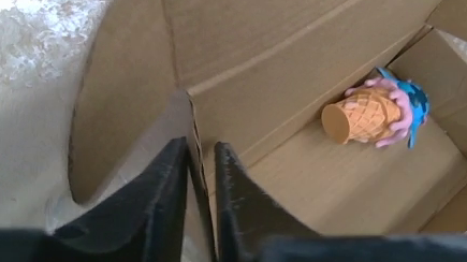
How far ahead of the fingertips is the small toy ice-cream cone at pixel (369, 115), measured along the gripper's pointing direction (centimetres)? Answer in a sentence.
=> Ignoring sideways offset, the small toy ice-cream cone at pixel (369, 115) is ahead of the fingertips along the gripper's pointing direction by 5.7 cm.
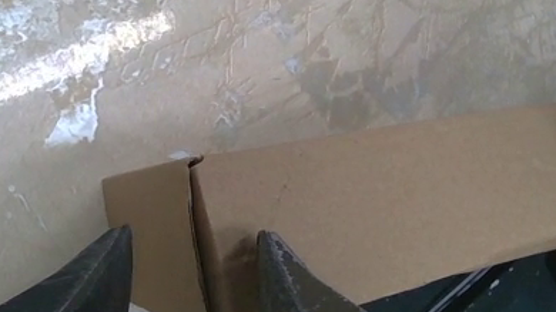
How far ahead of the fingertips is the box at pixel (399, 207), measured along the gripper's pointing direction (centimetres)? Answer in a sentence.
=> Ignoring sideways offset, the box at pixel (399, 207) is ahead of the fingertips along the gripper's pointing direction by 2.0 cm.
